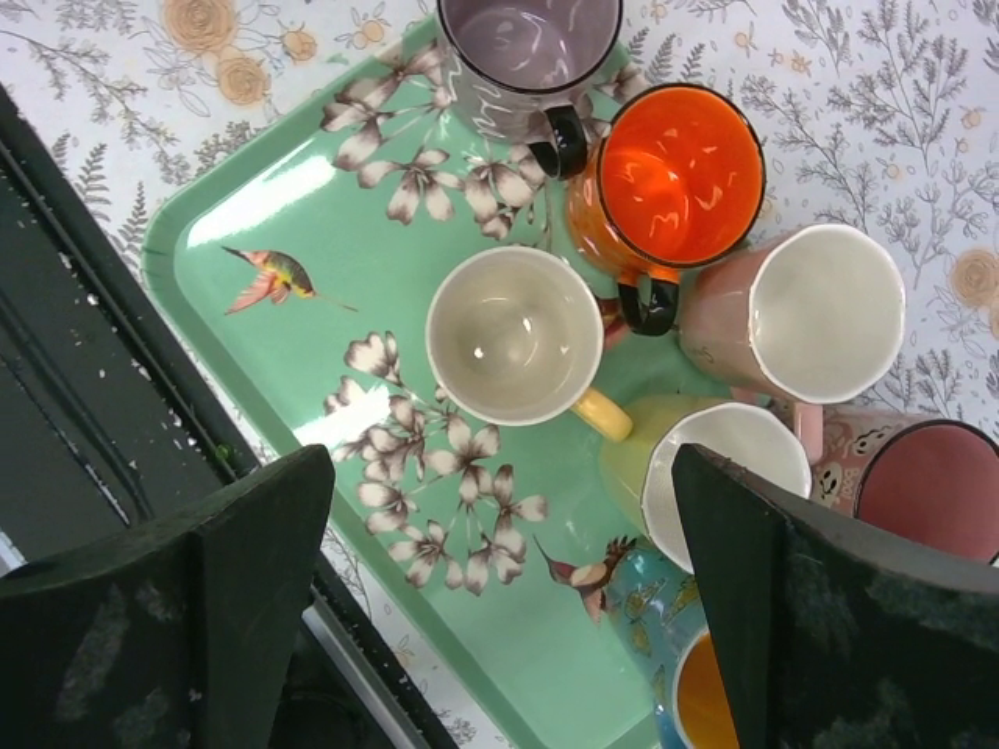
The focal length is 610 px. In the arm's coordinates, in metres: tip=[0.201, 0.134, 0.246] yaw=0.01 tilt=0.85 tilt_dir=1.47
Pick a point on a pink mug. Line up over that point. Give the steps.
Pink mug: at (796, 320)
Going straight down, the gripper lands at: (468, 418)
Error right in the picture ~ 0.181 m
Error up in the picture ~ 0.046 m
Picture right, in the arm's axes = (cos(yaw), sin(yaw)) = (cos(0.01), sin(0.01)) = (1.000, 0.010)
Picture up, in the arm's axes = (-sin(yaw), cos(yaw)) = (-0.010, 1.000)
Move = error right * picture right + error up * picture up = 0.181 * (1.000, 0.010) + 0.046 * (-0.010, 1.000) = (0.181, 0.048) m
New position = tip + move = (0.201, 0.134) + (0.181, 0.048) = (0.382, 0.182) m
Length of the move = sqrt(0.181**2 + 0.048**2) = 0.187 m
Lined up already (within 0.02 m)? 0.187 >= 0.02, so no
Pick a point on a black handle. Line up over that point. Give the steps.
Black handle: at (564, 159)
Going straight down, the gripper lands at: (468, 418)
Error right in the picture ~ 0.051 m
Error up in the picture ~ 0.125 m
Picture right, in the arm's axes = (cos(yaw), sin(yaw)) = (cos(0.01), sin(0.01)) = (1.000, 0.010)
Picture up, in the arm's axes = (-sin(yaw), cos(yaw)) = (-0.010, 1.000)
Move = error right * picture right + error up * picture up = 0.051 * (1.000, 0.010) + 0.125 * (-0.010, 1.000) = (0.050, 0.126) m
New position = tip + move = (0.201, 0.134) + (0.050, 0.126) = (0.251, 0.260) m
Length of the move = sqrt(0.050**2 + 0.126**2) = 0.136 m
Lined up already (within 0.02 m)? 0.136 >= 0.02, so no
